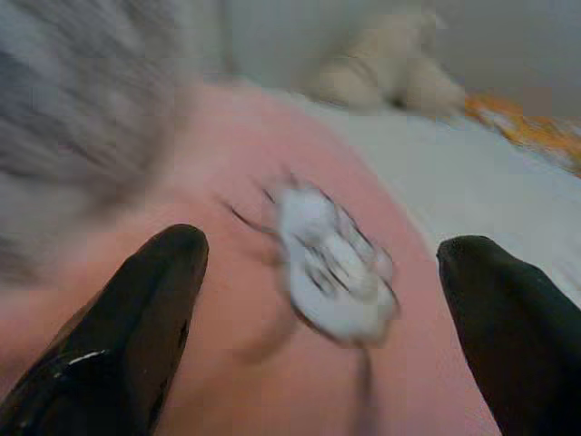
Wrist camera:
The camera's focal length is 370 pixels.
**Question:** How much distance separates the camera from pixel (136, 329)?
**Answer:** ~2.4 in

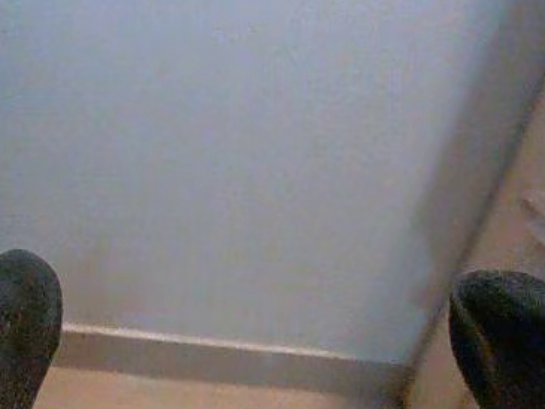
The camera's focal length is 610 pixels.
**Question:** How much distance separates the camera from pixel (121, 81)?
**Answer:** ~27.9 in

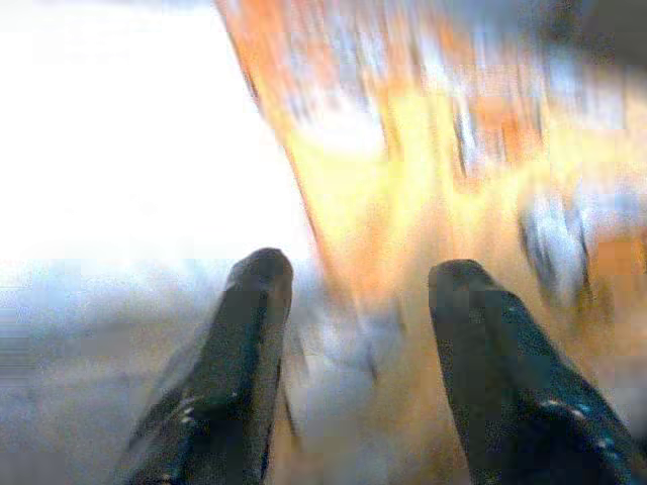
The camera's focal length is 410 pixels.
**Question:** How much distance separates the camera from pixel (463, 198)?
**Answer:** ~16.6 in

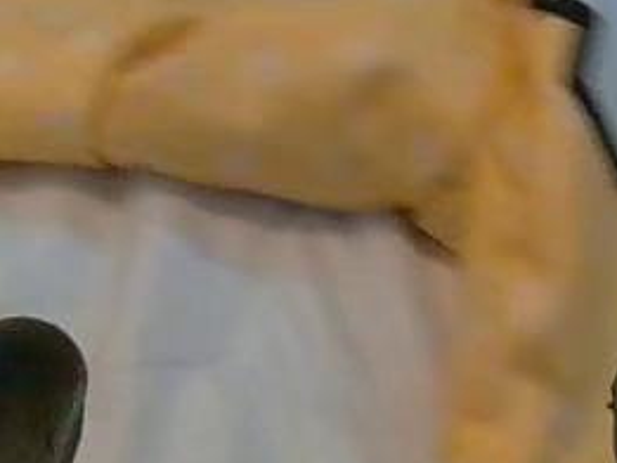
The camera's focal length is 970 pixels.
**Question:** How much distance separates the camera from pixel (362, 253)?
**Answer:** ~10.2 in

